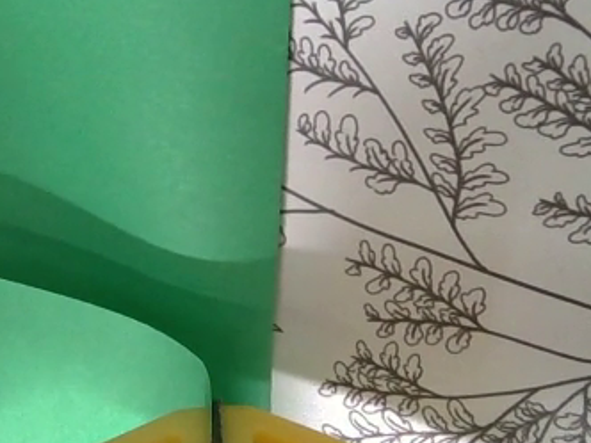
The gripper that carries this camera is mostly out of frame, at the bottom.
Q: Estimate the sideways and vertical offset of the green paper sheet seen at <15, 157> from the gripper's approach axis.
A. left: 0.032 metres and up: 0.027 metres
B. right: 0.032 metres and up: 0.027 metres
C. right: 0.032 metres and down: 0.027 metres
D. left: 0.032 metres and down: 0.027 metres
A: A
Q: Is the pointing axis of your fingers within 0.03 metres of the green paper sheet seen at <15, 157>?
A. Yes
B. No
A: B
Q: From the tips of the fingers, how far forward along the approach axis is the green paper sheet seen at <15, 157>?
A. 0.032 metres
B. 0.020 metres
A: A
